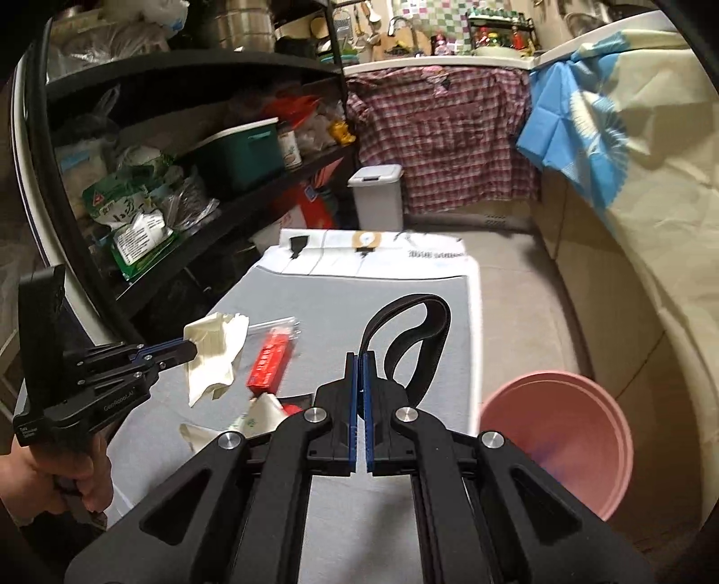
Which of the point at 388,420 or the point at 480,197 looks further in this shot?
the point at 480,197

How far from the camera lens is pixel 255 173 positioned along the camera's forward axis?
2.030 feet

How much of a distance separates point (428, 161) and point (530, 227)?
23.15 inches

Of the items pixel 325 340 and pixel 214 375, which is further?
pixel 325 340

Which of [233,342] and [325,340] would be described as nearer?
[233,342]

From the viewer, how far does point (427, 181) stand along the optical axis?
112.1 cm

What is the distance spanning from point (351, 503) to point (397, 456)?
21.2 cm

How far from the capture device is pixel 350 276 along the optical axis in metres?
0.514

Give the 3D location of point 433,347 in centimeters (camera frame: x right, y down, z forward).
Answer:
(3.9, 2.7, 13.8)

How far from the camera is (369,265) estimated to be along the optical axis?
1.739 ft

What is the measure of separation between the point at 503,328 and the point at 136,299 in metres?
0.902

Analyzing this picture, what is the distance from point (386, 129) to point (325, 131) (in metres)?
0.264

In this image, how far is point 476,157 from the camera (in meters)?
0.987

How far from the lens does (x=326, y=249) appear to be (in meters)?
0.589

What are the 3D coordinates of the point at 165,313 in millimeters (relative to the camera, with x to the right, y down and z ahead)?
(-445, 44, 518)

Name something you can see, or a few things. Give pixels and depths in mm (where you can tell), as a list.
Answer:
- black strap (414,333)
- pink bucket (557,436): 333 mm
- crumpled cream paper wrapper (215,360): 209 mm

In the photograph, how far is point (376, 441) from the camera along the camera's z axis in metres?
0.070

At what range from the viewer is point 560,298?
0.789m
